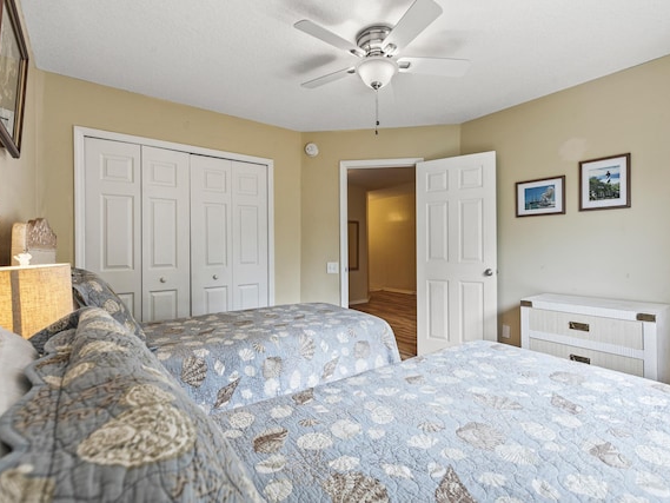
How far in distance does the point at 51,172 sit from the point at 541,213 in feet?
12.9

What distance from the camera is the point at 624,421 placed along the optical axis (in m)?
1.00

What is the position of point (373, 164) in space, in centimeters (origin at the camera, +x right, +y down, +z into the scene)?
(43, -96, 382)

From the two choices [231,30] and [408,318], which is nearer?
[231,30]

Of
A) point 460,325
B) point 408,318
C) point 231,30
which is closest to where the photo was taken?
point 231,30

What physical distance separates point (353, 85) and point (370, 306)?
4717 mm

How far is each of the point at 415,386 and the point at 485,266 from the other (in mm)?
2294

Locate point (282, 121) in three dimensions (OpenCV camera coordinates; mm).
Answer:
(-544, -1340, 3613)

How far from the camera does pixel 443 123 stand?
362 cm

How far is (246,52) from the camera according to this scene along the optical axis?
2289 mm

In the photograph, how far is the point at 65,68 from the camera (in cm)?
254

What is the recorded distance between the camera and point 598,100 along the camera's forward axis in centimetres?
264

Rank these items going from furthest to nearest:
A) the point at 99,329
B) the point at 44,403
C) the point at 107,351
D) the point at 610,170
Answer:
1. the point at 610,170
2. the point at 99,329
3. the point at 107,351
4. the point at 44,403

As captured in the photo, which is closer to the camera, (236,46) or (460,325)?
(236,46)

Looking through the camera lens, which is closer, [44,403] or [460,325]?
[44,403]

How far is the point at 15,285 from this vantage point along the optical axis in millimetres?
1120

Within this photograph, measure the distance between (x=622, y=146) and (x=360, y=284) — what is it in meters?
5.32

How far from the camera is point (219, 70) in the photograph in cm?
253

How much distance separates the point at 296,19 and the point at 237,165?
1.82 metres

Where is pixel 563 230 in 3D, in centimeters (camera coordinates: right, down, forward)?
(190, -18, 286)

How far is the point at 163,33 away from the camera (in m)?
2.10

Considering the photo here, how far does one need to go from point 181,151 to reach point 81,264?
1.25 m

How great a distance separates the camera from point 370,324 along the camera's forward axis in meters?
2.31
